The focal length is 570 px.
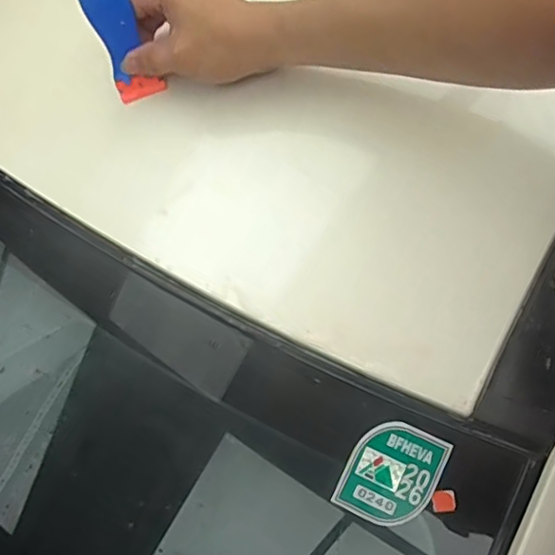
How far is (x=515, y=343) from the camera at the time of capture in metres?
0.365

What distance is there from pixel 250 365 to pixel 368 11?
254mm

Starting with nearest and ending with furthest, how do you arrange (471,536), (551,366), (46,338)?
(551,366) → (46,338) → (471,536)

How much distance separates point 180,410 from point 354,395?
0.124 meters

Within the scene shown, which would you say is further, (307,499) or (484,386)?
(307,499)

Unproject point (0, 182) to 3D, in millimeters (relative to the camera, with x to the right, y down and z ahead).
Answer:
(-237, -80, 514)

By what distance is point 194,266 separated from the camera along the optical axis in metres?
0.430

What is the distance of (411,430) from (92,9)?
39.7 cm

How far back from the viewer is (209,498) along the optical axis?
54.2 centimetres

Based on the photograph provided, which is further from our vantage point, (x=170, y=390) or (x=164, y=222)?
(x=164, y=222)

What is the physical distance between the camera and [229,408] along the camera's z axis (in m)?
0.393

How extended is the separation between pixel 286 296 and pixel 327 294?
0.029 meters

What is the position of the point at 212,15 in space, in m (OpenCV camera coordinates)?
(-0.047, -0.189, 0.437)

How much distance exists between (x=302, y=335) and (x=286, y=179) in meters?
0.125

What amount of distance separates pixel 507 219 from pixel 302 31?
0.202m

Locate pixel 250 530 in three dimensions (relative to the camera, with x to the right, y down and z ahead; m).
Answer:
(-0.026, 0.252, 0.547)

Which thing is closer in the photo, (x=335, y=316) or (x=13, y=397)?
(x=335, y=316)

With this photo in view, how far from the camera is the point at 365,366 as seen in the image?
1.241 ft

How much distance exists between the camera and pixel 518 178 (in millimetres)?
430

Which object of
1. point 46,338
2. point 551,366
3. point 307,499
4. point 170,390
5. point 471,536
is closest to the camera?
point 551,366

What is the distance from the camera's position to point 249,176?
0.445 m

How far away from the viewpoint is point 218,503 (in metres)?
0.545

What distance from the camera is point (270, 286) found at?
41.1 centimetres
